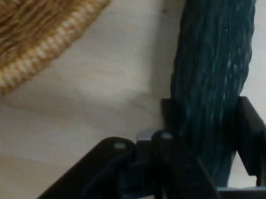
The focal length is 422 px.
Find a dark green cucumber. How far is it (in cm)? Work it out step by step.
Position in the image: (220, 11)
Edges: (178, 38), (251, 47)
Size in pixels = √((251 − 178)² + (47 − 38)²) = 74 px
True size ≈ 3.2 cm
Distance = focal length × true size ÷ size in pixels = 422 × 3.2 ÷ 74 = 18.2 cm
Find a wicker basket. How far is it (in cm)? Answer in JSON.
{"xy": [52, 11], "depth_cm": 20.6}
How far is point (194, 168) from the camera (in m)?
0.121
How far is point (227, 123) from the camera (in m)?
0.186
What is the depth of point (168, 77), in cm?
22.2
